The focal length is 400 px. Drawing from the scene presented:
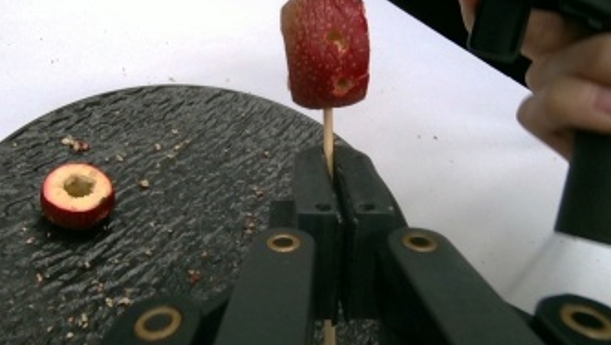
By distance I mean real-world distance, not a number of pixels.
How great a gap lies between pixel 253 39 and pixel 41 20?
0.170 metres

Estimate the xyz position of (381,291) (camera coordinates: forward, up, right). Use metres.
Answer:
(0.077, -0.023, 0.014)

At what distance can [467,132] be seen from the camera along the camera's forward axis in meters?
0.343

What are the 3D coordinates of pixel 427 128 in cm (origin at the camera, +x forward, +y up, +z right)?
(33.0, 3.6, 10.0)

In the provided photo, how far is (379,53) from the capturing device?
40.6 centimetres

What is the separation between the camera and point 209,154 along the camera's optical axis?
0.745 feet

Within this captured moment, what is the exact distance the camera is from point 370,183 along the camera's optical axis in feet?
0.291

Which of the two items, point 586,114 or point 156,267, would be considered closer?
point 586,114

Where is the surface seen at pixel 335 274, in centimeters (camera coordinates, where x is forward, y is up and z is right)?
(8.2, -2.1, 0.6)

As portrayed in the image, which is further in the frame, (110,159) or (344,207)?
(110,159)

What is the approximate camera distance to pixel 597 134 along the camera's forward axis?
120 mm

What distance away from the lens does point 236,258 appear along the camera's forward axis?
189 millimetres

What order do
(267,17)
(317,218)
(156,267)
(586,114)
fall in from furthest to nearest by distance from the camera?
(267,17) → (156,267) → (586,114) → (317,218)

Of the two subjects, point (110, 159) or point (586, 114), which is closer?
point (586, 114)

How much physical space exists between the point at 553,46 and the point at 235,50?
252 mm

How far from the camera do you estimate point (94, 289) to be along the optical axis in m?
0.159

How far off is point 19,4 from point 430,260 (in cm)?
37.2

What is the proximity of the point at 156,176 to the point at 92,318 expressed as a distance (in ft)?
0.258

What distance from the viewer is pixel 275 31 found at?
0.379m

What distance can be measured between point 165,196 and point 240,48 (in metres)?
0.185

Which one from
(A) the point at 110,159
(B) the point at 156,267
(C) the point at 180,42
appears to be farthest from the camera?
(C) the point at 180,42

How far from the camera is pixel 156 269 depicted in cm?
17.4

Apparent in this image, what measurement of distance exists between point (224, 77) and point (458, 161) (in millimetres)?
192
